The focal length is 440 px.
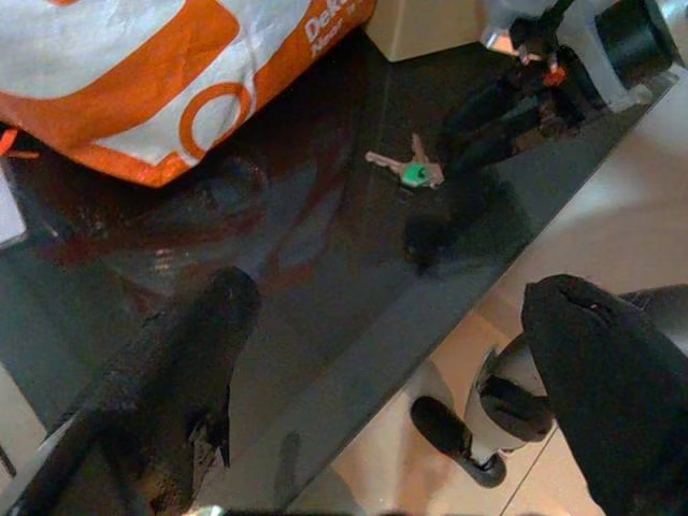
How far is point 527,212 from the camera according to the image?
28.6cm

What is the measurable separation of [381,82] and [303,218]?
5.57 inches

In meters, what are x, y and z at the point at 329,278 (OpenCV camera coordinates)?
(-0.009, 0.013, 0.262)

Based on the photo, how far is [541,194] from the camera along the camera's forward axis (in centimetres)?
29.3

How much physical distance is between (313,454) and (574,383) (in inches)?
6.51

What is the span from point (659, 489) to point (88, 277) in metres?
0.276

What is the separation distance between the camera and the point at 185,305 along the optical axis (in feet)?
0.248

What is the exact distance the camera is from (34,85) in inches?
8.50

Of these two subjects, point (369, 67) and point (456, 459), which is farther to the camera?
point (456, 459)

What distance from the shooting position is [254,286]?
0.096m

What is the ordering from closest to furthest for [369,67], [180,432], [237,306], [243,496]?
[180,432]
[237,306]
[243,496]
[369,67]

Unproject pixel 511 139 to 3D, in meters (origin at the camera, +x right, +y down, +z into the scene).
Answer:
(0.100, -0.072, 0.263)

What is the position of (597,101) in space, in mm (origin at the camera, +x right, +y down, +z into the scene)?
(125, -77, 214)

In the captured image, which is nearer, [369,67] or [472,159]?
[472,159]

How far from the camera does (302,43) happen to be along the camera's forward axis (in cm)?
31.4

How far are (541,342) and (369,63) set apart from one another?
1.039 ft

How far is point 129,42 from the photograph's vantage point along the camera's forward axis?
217 mm

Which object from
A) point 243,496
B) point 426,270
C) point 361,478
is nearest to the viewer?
point 243,496

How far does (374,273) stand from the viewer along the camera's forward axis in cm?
26.4

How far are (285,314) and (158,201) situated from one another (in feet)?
0.379

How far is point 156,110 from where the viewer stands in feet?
0.828

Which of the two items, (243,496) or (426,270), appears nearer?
(243,496)

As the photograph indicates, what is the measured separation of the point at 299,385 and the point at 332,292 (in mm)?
56
